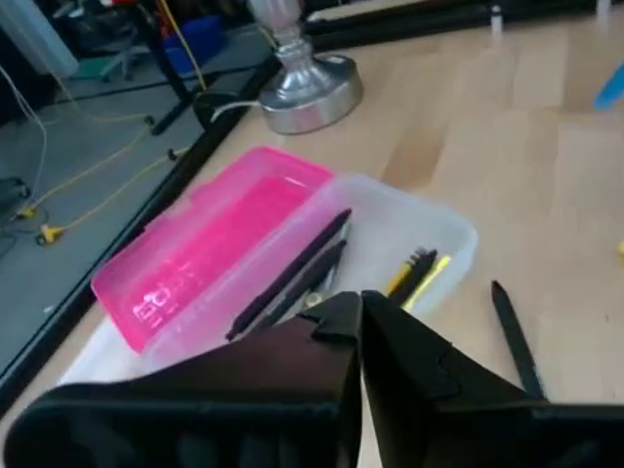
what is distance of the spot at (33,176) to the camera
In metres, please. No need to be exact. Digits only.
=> 3.17
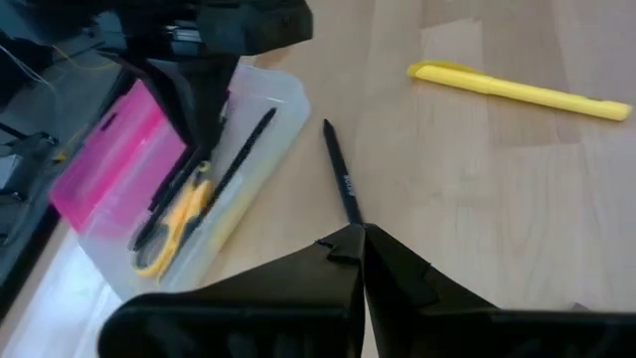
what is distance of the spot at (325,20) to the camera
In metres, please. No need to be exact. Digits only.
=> 0.35
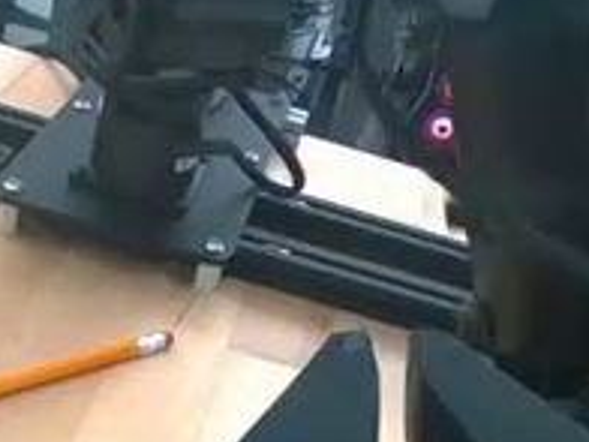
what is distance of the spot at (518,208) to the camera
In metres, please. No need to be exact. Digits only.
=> 0.30
